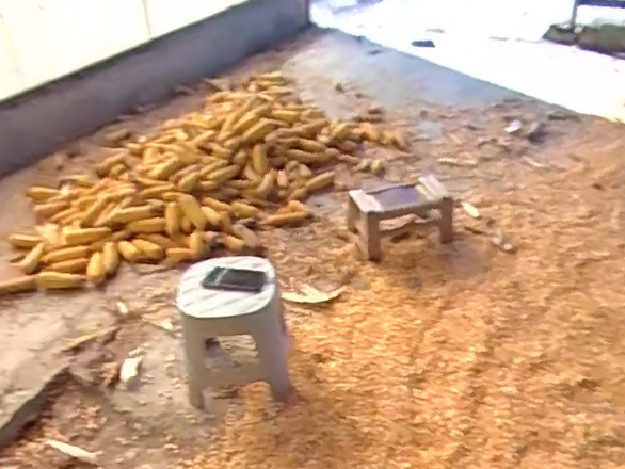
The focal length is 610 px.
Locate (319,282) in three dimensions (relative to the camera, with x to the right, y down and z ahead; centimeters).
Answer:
(2.7, 18.6, 233.9)

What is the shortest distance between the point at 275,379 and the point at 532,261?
43.55 inches

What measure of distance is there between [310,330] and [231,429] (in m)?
0.455

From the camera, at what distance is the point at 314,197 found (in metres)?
2.944

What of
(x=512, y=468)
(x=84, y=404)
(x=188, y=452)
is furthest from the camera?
(x=84, y=404)

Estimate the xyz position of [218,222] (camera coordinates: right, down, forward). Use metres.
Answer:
(-0.403, -0.052, 2.600)

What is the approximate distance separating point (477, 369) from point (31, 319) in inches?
63.34

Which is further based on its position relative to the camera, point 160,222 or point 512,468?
point 160,222

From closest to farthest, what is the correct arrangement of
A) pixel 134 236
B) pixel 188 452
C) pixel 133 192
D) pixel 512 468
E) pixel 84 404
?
pixel 512 468
pixel 188 452
pixel 84 404
pixel 134 236
pixel 133 192

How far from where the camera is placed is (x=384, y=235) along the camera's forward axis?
8.019 feet

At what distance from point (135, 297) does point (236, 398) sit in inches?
29.21

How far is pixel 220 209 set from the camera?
2.687m

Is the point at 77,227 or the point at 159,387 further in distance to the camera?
the point at 77,227

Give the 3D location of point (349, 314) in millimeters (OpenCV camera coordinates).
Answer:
(131, 286, 2163)

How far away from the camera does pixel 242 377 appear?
1.868 m

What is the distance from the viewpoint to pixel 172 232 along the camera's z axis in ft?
8.373

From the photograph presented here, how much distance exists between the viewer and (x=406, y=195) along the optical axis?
2.561 meters

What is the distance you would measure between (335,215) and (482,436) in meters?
1.388

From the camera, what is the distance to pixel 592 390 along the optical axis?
1.754m

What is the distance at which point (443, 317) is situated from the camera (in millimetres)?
2077

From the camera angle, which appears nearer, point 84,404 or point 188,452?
point 188,452

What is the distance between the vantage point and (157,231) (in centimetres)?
257.3

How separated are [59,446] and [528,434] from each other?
4.370 ft
